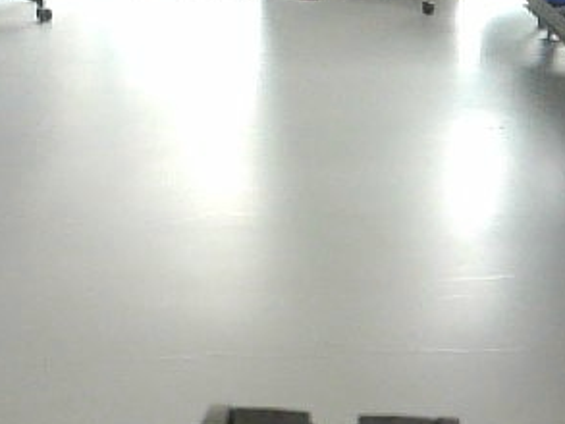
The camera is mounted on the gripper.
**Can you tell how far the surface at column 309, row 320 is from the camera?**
6.3 feet

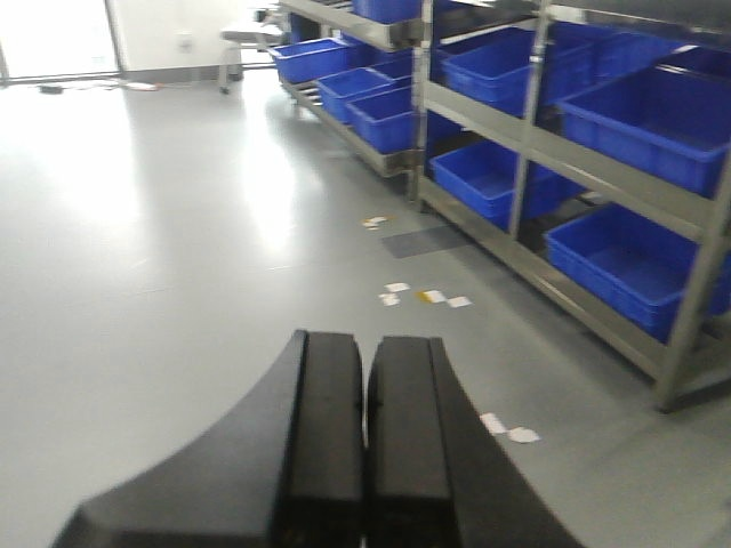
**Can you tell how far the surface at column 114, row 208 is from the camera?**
8.1 feet

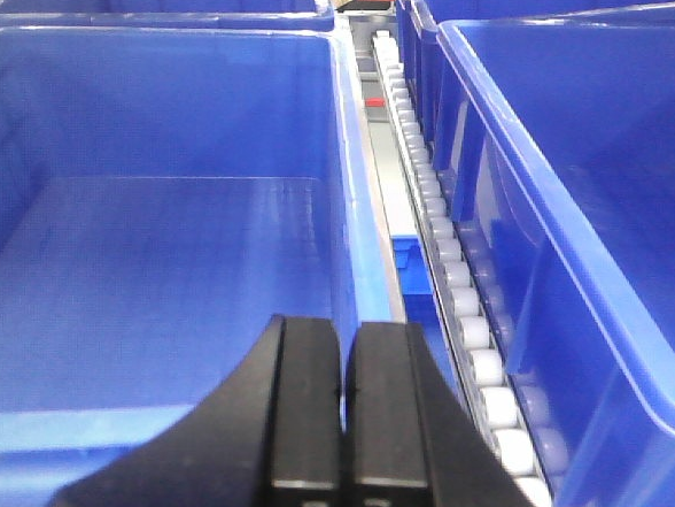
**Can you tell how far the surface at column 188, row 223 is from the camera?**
1.8 feet

